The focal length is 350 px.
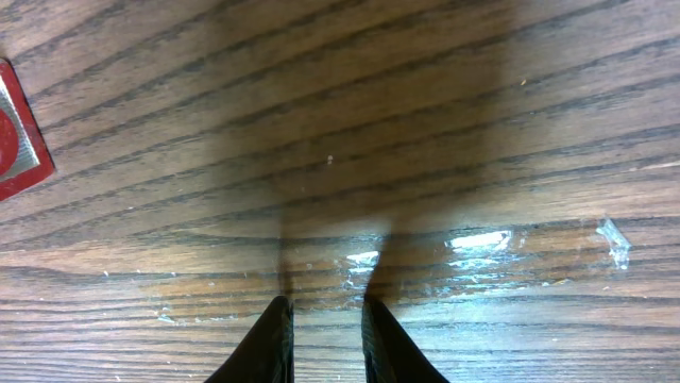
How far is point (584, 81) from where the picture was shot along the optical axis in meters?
0.062

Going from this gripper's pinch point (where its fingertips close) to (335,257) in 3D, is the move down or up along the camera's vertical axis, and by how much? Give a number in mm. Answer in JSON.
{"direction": "up", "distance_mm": 17}

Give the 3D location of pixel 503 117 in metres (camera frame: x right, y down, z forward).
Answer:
(0.033, -0.014, 0.067)

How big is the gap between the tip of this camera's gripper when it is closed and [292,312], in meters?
0.015

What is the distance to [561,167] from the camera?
0.230ft

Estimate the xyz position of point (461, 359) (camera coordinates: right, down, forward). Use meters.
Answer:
(0.036, 0.049, 0.100)

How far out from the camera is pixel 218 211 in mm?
89

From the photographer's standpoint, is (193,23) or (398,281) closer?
(193,23)

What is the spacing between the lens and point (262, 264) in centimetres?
9.5

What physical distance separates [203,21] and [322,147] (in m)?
0.034

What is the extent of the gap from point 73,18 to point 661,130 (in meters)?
0.120

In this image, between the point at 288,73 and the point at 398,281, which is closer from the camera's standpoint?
the point at 288,73

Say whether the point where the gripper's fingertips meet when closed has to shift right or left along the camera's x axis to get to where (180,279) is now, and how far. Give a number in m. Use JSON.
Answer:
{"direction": "left", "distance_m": 0.047}

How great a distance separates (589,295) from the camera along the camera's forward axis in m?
0.083

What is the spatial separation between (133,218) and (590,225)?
114mm

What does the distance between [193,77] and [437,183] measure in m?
0.058

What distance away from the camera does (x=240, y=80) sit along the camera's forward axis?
72 millimetres

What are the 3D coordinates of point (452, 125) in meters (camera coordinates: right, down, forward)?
(0.023, -0.013, 0.069)

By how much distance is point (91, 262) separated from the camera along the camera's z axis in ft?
0.351

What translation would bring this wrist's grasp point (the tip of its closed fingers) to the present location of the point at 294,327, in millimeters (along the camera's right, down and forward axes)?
(-13, 7, 11)

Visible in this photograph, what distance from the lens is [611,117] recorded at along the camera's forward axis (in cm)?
6.4

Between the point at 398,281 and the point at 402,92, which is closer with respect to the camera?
the point at 402,92

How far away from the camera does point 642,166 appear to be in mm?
67

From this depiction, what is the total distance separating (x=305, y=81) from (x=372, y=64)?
0.046 feet

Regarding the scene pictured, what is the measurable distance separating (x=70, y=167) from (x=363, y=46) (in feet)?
0.272
